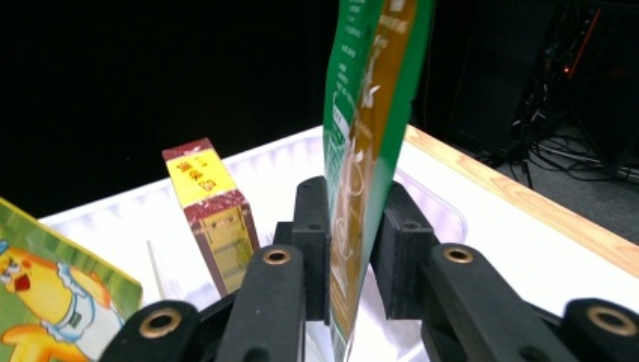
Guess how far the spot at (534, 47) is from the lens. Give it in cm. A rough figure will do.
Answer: About 117 centimetres.
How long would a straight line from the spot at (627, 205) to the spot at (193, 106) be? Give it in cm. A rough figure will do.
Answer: About 165 centimetres.
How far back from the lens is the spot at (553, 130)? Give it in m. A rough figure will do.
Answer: About 1.66 metres.
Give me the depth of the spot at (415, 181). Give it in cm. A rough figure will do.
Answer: About 20 centimetres.
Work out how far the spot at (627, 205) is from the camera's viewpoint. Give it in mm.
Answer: About 1264 millimetres.
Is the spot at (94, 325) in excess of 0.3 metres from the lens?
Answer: No.
